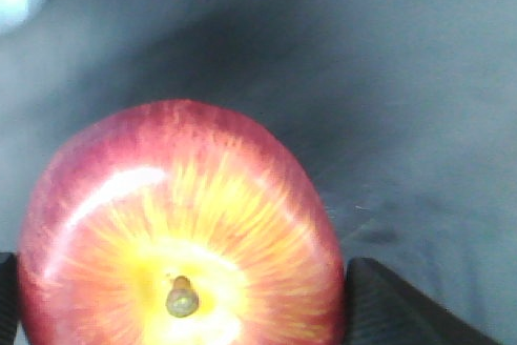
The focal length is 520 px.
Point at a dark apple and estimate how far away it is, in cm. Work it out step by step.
Location: (181, 269)
Edge pixels: (19, 266), (342, 266)
Size in pixels = 342 - 19 = 323 px
Physical size ≈ 7.1 cm
Distance from the camera = focal length · physical size / size in pixels = 520 · 7.1 / 323 = 11.4 cm
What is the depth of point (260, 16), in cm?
23.3
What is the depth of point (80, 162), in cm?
11.0
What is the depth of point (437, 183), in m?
0.248
